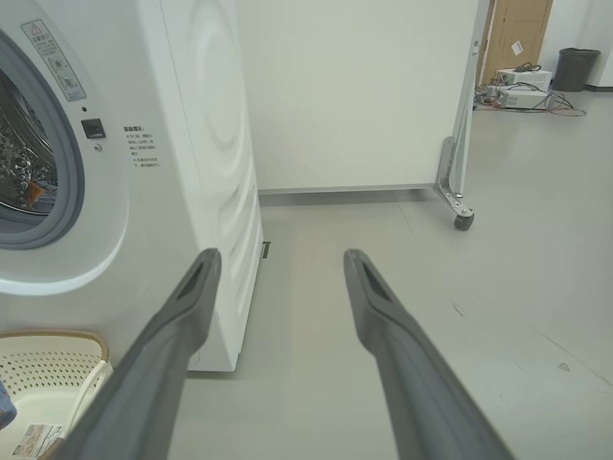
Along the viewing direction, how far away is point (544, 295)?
0.764 metres
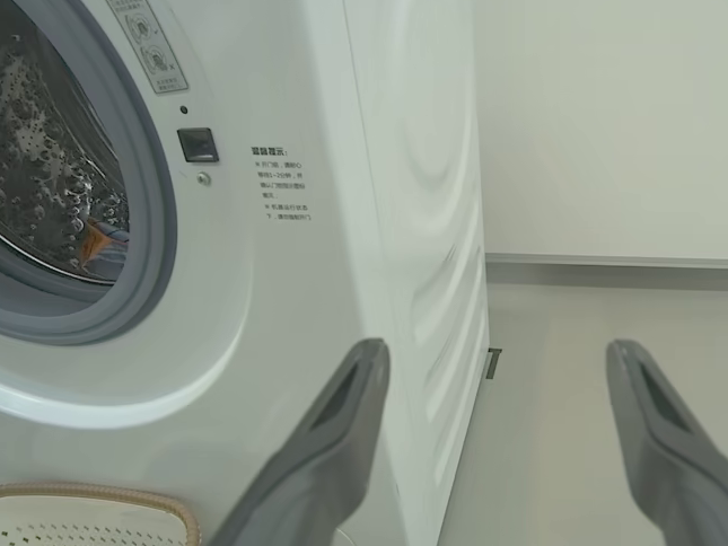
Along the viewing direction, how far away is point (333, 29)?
0.323 metres
